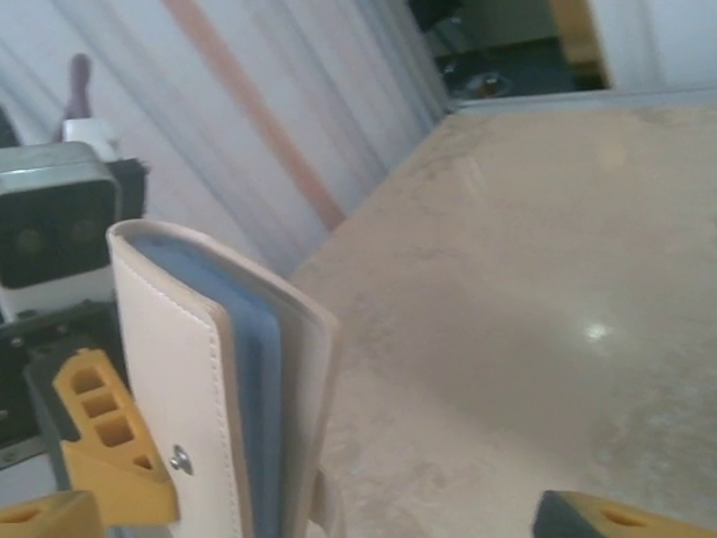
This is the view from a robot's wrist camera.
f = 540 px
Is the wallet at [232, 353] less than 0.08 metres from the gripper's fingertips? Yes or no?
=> Yes
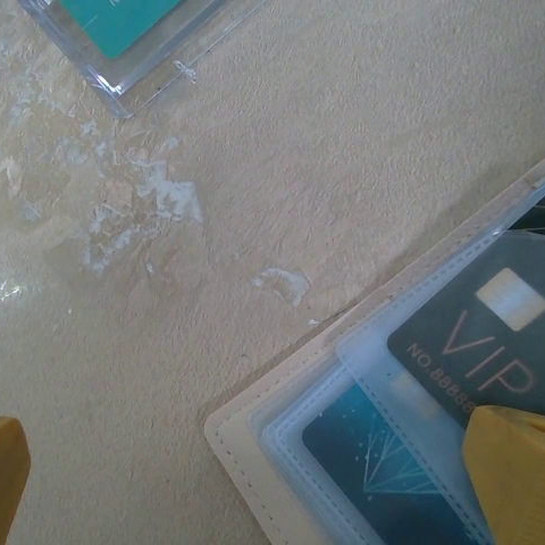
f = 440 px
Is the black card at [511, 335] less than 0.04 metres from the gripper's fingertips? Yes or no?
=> No
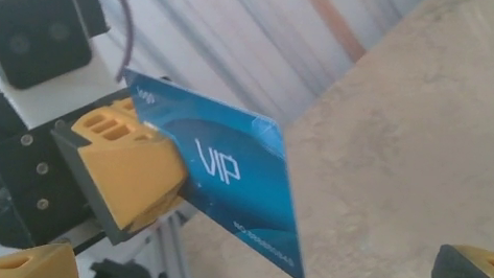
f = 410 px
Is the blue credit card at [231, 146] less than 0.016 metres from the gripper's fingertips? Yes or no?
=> No
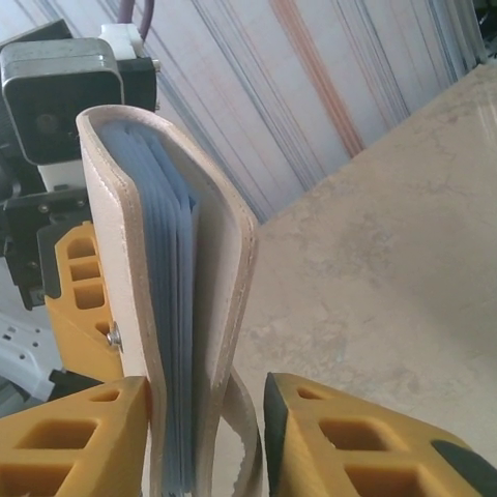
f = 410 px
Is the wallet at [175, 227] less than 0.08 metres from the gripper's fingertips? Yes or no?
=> Yes
